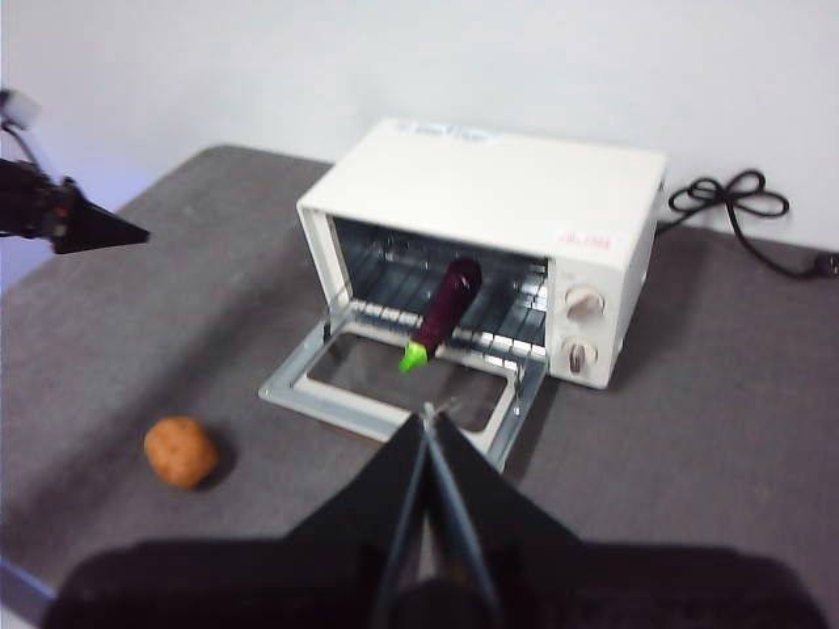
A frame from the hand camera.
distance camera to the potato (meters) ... 0.61
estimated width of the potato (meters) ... 0.08
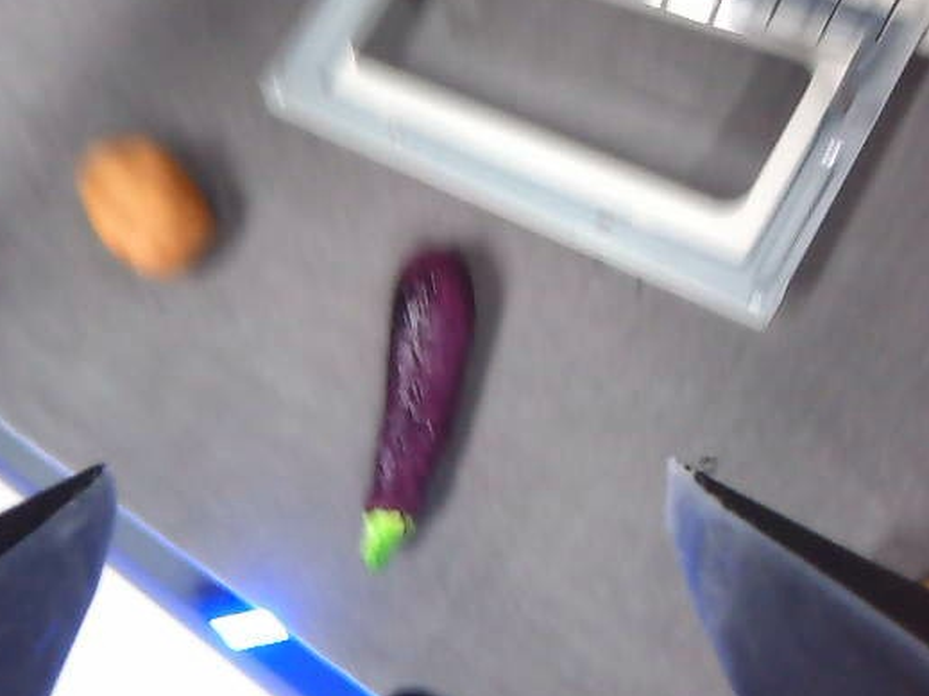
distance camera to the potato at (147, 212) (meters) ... 0.45
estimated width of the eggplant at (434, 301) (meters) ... 0.04
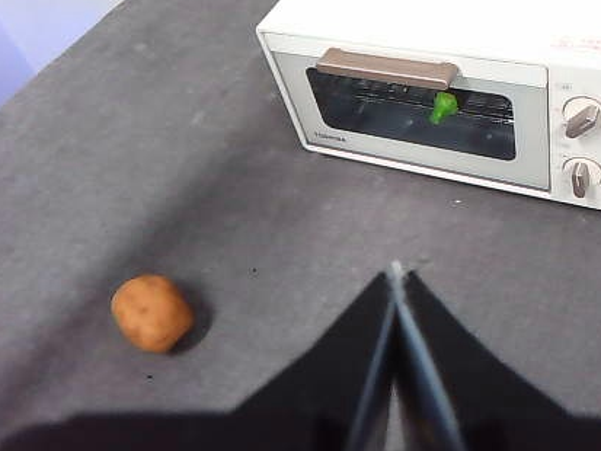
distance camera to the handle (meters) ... 0.62
